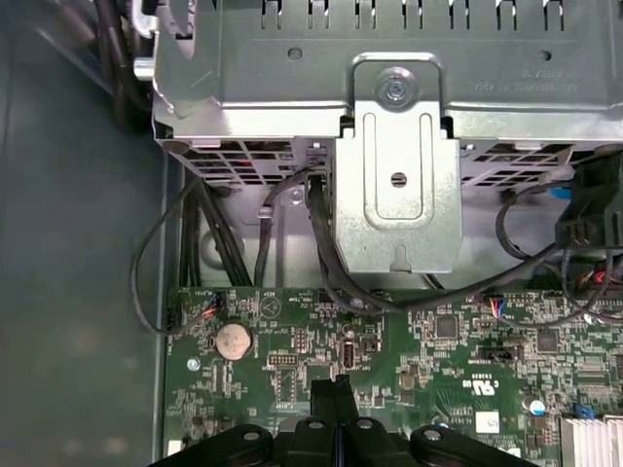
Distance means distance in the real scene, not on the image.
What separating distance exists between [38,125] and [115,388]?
114mm

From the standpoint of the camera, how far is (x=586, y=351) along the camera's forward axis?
220mm

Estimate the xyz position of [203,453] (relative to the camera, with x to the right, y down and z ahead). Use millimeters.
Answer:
(-26, 53, 93)

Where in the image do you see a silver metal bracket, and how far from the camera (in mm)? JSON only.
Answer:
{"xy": [398, 176], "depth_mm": 150}

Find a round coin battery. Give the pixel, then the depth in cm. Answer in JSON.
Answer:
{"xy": [233, 339], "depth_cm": 21.8}

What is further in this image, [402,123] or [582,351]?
[582,351]

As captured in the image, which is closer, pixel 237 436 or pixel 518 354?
pixel 237 436

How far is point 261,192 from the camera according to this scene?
245mm

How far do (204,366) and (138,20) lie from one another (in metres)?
0.183

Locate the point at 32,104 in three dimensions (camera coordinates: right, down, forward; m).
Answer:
(-0.089, -0.043, 0.122)

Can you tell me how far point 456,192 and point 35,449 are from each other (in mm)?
169

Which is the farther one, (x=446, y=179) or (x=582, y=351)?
(x=582, y=351)

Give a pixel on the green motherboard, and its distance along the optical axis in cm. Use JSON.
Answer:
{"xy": [438, 369], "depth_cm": 22.1}

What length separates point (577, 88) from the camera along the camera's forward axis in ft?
0.494

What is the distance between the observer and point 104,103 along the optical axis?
0.163 meters

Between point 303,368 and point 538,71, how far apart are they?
184 millimetres

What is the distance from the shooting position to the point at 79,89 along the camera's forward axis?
0.146 metres

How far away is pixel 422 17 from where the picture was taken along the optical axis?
0.154 metres

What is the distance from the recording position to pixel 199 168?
202mm

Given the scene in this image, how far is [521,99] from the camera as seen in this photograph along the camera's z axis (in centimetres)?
15.1
